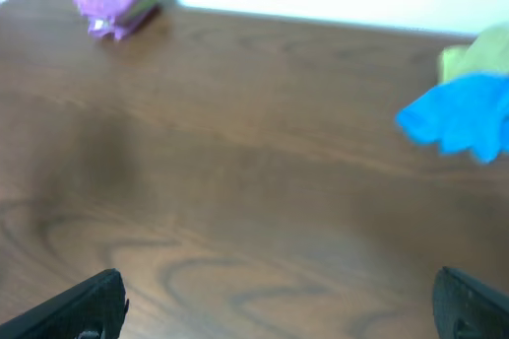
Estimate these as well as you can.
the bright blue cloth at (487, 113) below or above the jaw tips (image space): above
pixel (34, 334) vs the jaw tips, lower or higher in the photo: lower
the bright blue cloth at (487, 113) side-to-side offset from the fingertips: right 282 millimeters
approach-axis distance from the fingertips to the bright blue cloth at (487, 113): 348 millimeters
